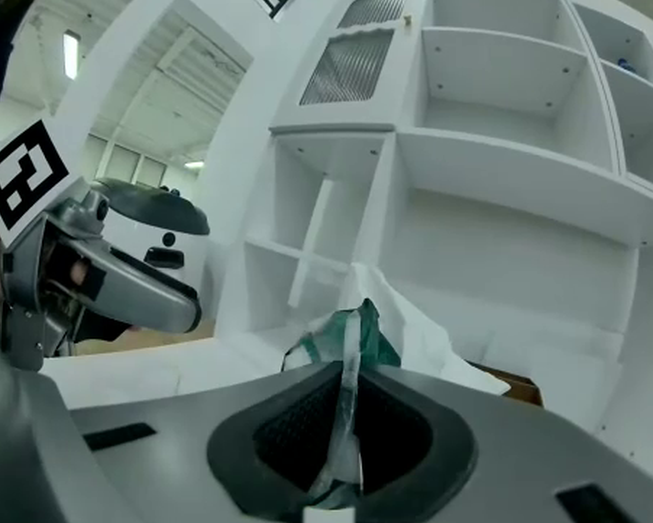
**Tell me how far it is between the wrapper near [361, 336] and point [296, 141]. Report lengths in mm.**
464 mm

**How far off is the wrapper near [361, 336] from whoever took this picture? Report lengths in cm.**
10.6 cm

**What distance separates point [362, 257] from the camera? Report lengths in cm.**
34.3 cm

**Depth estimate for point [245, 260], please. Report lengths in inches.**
19.0 in

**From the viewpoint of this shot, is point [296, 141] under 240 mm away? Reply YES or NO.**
NO

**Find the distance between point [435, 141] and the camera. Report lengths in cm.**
31.2 cm

